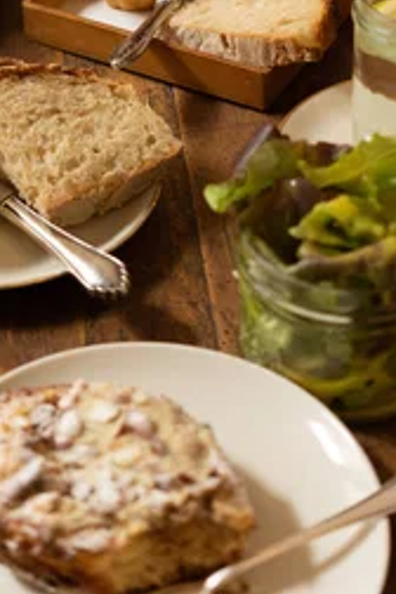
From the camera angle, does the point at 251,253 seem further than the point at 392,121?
No

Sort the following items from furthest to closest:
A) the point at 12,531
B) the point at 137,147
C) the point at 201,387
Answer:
the point at 137,147, the point at 201,387, the point at 12,531

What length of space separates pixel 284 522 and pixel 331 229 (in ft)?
0.57

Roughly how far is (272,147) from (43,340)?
22 centimetres

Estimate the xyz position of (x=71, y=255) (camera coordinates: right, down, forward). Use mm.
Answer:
(-88, -29, 989)

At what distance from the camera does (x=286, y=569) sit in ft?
2.66

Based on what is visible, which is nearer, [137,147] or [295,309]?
[295,309]

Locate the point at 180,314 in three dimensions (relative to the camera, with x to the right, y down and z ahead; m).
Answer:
(-0.01, 0.01, 1.00)

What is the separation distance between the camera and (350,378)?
2.91 ft

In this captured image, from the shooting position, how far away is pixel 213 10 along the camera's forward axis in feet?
4.02

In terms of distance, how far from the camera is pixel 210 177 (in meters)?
1.13

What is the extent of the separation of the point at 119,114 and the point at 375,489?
401mm

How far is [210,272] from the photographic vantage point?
1.03 m

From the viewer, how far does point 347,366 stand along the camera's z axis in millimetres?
881

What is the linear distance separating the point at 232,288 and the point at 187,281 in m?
0.03

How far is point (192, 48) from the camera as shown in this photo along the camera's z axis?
47.2 inches

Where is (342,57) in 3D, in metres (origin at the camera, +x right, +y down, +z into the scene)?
(0.13, -0.21, 1.25)

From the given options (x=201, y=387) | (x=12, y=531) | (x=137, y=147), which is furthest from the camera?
(x=137, y=147)

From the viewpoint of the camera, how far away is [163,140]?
1.08 m

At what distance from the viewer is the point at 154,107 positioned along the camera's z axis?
1.20m

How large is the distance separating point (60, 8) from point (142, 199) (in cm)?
30

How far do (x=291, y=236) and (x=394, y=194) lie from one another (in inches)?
2.7

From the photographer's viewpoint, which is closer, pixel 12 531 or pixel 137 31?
pixel 12 531
